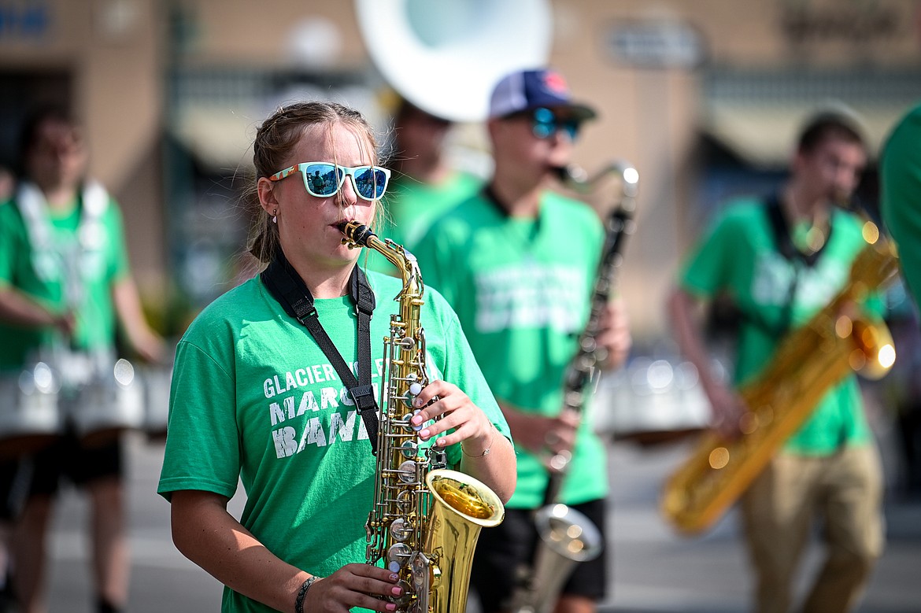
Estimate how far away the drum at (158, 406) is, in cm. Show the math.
Edges: (156, 365), (156, 438)
Real size ≈ 35.8 cm
Apparent size = 438 − 365 = 73 px
Focal length ≈ 2440 px
Distance = focal length × real size / apparent size = 2440 × 35.8 / 73 = 1196.6 cm
